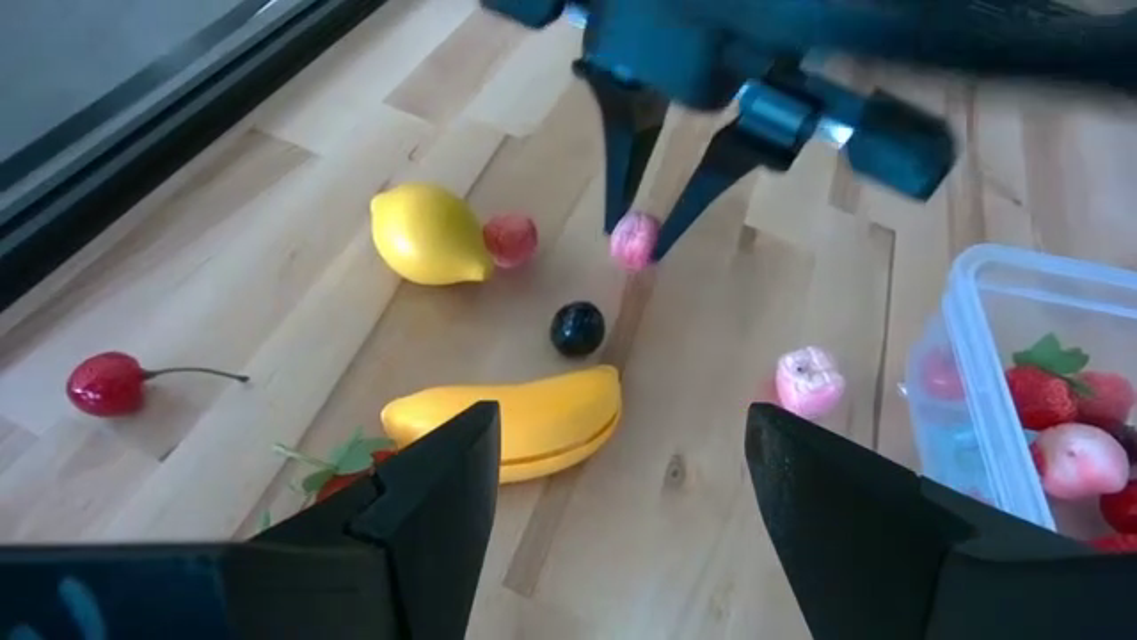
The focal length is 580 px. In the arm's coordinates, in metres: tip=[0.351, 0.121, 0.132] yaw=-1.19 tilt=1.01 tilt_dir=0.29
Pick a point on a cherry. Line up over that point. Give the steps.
Cherry: at (109, 376)
Where the gripper would land: (553, 587)
Offset right in the picture ~ -0.166 m
Offset up in the picture ~ 0.060 m
Picture right, in the arm's axes = (cos(yaw), sin(yaw)) = (cos(-1.19), sin(-1.19)) = (0.372, -0.928)
Picture up, in the arm's axes = (-sin(yaw), cos(yaw)) = (0.928, 0.372)
Move = offset right * picture right + offset up * picture up = -0.166 * (0.372, -0.928) + 0.060 * (0.928, 0.372) = (-0.006, 0.176) m
New position = tip + move = (0.351, 0.121) + (-0.006, 0.176) = (0.345, 0.297) m
Distance to move = sqrt((-0.006)**2 + 0.176**2) = 0.176 m
Already lined up (within 0.02 m)? 0.176 >= 0.02, so no
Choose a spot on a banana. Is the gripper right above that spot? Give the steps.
Banana: at (562, 408)
Where the gripper would land: (553, 587)
Offset right in the picture ~ -0.001 m
Offset up in the picture ~ 0.056 m
Picture right, in the arm's axes = (cos(yaw), sin(yaw)) = (cos(-1.19), sin(-1.19)) = (0.372, -0.928)
Picture up, in the arm's axes = (-sin(yaw), cos(yaw)) = (0.928, 0.372)
Move = offset right * picture right + offset up * picture up = -0.001 * (0.372, -0.928) + 0.056 * (0.928, 0.372) = (0.052, 0.022) m
New position = tip + move = (0.351, 0.121) + (0.052, 0.022) = (0.403, 0.143) m
Distance to move = sqrt(0.052**2 + 0.022**2) = 0.056 m
Lined up (within 0.02 m)? 0.056 >= 0.02, so no
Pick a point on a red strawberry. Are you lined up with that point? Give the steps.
Red strawberry: at (1043, 397)
Where the gripper would land: (553, 587)
Offset right in the picture ~ 0.214 m
Offset up in the picture ~ 0.077 m
Picture right, in the arm's axes = (cos(yaw), sin(yaw)) = (cos(-1.19), sin(-1.19)) = (0.372, -0.928)
Picture up, in the arm's axes = (-sin(yaw), cos(yaw)) = (0.928, 0.372)
Move = offset right * picture right + offset up * picture up = 0.214 * (0.372, -0.928) + 0.077 * (0.928, 0.372) = (0.151, -0.170) m
New position = tip + move = (0.351, 0.121) + (0.151, -0.170) = (0.502, -0.049) m
Distance to move = sqrt(0.151**2 + (-0.170)**2) = 0.227 m
Lined up (within 0.02 m)? 0.227 >= 0.02, so no
